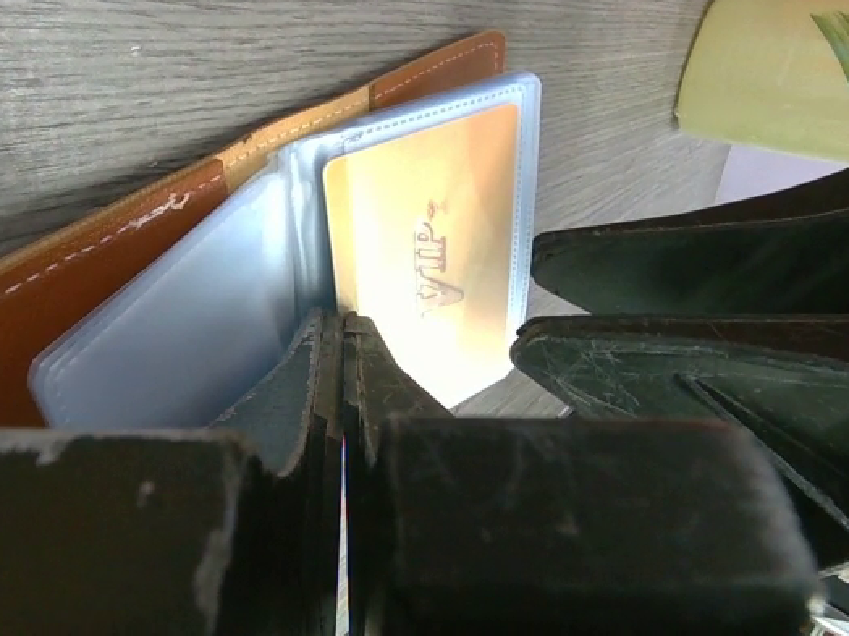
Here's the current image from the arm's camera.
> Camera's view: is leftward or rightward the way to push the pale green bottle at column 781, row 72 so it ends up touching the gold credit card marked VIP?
leftward
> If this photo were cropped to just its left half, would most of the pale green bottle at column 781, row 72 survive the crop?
no
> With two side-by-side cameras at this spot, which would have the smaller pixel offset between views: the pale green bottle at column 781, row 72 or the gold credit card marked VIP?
the pale green bottle
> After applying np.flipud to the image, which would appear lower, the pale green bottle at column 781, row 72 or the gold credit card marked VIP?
the pale green bottle
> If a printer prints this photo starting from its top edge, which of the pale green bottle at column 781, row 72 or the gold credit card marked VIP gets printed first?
the pale green bottle
